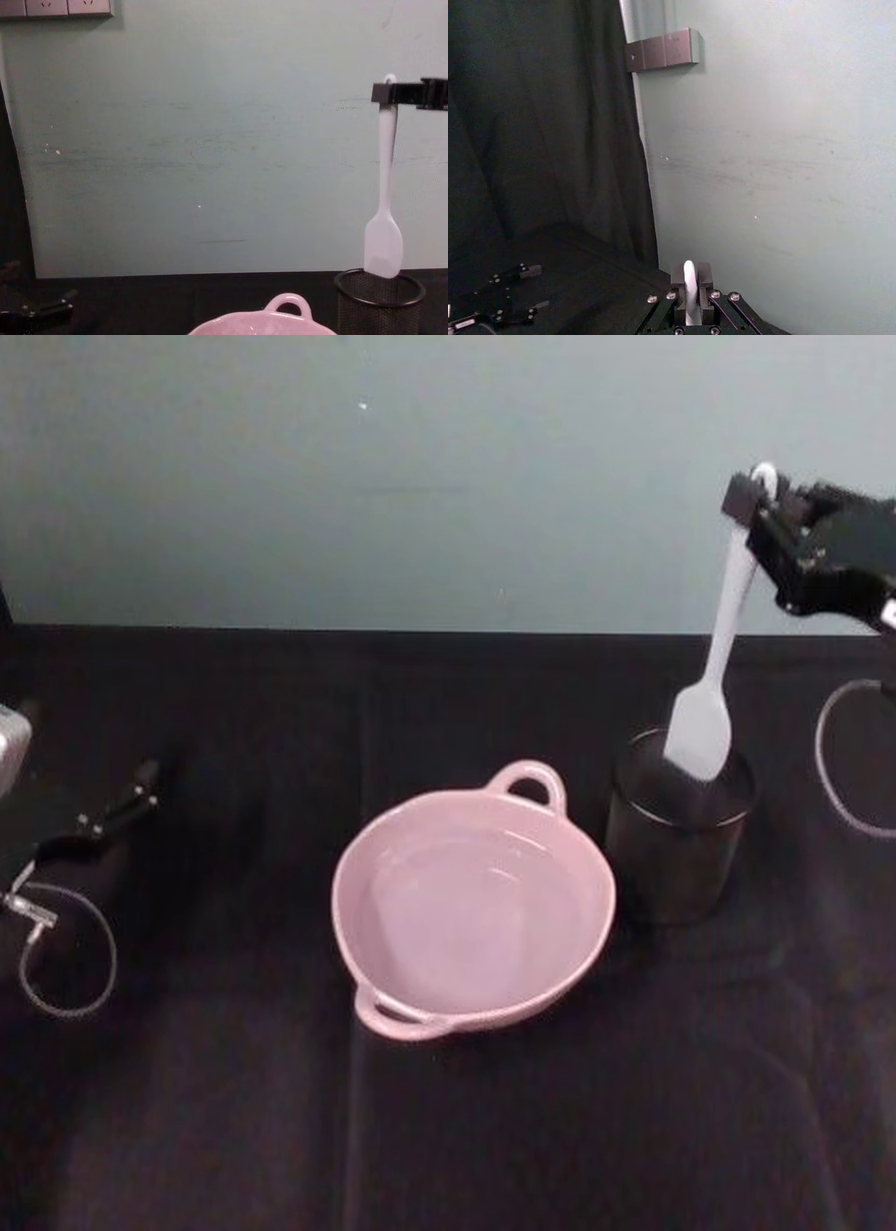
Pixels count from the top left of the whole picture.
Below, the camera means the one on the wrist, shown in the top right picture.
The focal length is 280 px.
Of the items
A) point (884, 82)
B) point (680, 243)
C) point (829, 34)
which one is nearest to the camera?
point (884, 82)

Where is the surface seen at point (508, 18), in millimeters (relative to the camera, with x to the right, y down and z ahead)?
(-441, -404, 735)

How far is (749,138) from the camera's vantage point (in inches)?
29.17

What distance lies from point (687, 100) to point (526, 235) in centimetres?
66.7

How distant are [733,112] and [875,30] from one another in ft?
1.11

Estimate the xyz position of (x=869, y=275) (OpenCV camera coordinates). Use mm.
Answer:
(466, 257, 645)

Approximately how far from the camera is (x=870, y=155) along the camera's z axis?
57.8 centimetres

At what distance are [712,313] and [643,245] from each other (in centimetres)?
97.5

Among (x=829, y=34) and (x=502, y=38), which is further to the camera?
(x=502, y=38)

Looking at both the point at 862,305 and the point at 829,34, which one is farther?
the point at 862,305

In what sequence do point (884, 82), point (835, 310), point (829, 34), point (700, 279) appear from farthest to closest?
point (835, 310)
point (829, 34)
point (884, 82)
point (700, 279)

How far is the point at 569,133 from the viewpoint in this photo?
35.31 inches

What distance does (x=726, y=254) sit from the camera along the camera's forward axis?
90.3 centimetres

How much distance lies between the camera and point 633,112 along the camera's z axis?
37.55 inches

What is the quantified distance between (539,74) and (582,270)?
573 mm

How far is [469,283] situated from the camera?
68.2cm

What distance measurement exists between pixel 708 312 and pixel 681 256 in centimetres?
95.4

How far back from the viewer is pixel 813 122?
63.0cm

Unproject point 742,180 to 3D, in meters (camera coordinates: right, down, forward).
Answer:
(0.203, 0.036, 0.790)

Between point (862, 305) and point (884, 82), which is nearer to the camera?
point (884, 82)

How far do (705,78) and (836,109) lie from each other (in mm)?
342

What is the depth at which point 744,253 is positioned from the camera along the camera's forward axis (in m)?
0.86

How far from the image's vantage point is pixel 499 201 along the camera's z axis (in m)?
0.83
